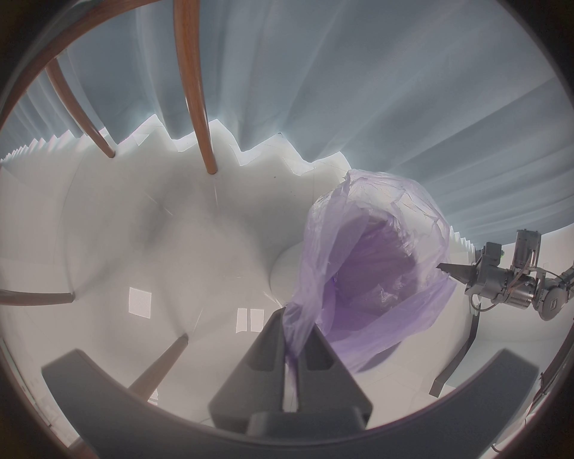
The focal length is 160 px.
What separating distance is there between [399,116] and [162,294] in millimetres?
733

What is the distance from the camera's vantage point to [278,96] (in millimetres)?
292

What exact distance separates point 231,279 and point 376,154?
533mm

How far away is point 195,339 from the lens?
0.960 feet

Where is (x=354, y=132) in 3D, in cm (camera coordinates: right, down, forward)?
(19.6, -28.6, 38.7)

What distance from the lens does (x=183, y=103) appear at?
10.42 inches

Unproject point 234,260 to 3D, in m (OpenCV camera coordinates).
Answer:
(-0.131, 0.075, 0.369)

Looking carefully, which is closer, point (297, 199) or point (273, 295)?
point (273, 295)

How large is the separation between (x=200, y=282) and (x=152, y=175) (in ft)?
1.116

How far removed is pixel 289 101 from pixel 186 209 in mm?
385

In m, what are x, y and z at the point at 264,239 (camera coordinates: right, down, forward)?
(-0.060, 0.024, 0.405)

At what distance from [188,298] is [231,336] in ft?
0.449

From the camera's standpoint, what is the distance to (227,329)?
32.3 centimetres

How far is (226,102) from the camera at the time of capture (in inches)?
12.25

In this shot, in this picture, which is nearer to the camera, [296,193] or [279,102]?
[279,102]

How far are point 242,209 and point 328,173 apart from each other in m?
0.329

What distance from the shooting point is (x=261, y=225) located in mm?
411

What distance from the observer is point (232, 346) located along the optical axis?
1.033ft

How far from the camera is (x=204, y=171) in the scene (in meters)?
0.396

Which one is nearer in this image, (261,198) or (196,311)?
(196,311)

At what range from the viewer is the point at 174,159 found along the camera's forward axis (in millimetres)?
375
